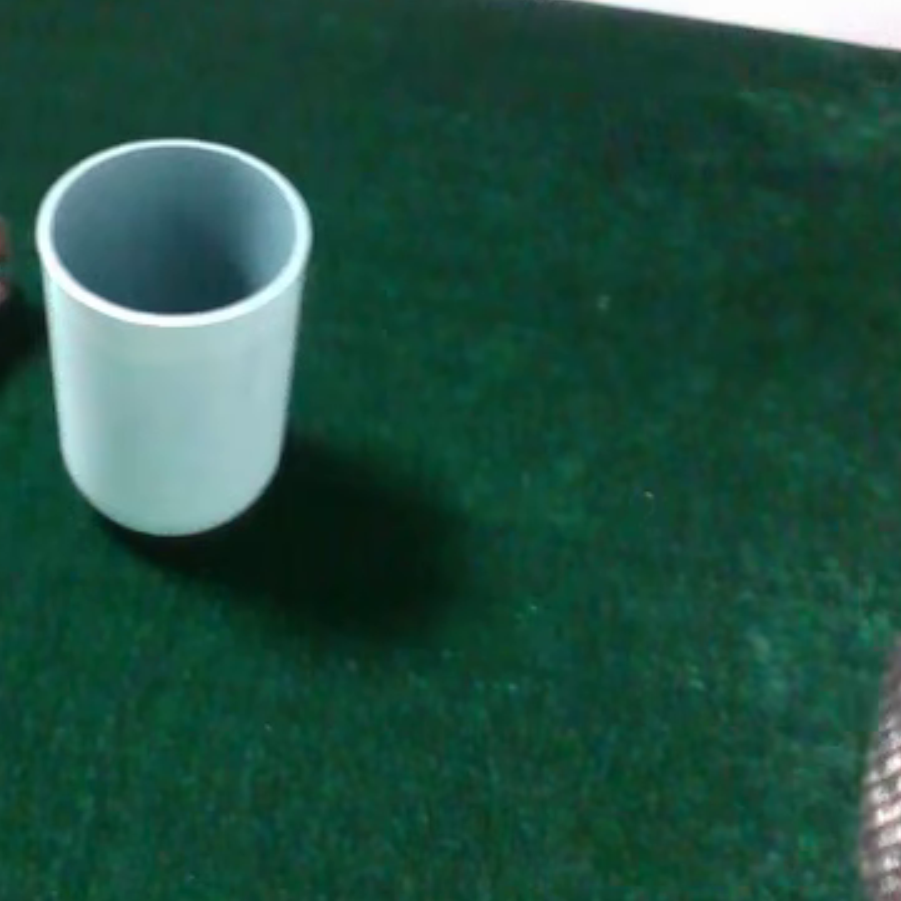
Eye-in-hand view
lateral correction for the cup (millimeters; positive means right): -20
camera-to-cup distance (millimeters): 441
